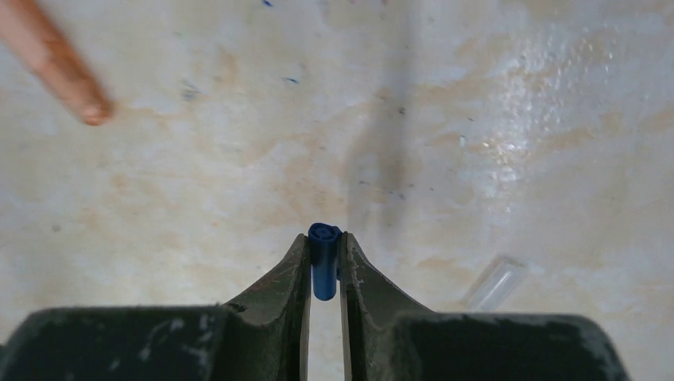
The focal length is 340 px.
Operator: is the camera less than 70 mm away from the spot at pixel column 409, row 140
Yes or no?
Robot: No.
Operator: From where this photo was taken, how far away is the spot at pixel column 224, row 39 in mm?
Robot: 162 mm.
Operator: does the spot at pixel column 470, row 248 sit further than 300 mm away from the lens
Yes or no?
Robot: No.
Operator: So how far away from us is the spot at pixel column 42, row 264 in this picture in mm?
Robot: 278 mm.
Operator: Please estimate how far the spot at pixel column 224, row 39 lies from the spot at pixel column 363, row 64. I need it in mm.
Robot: 68 mm.
